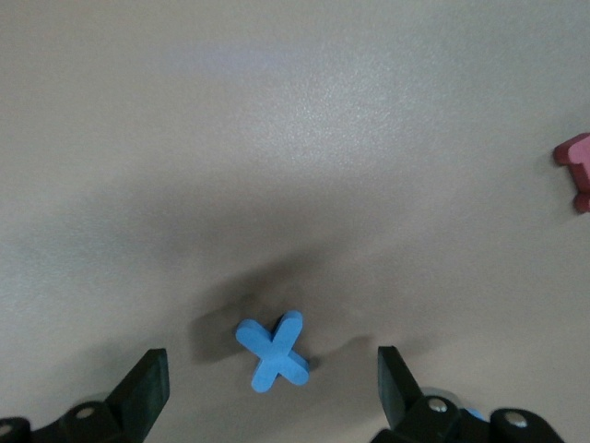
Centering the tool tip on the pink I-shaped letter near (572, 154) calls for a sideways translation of 4.8 in right.
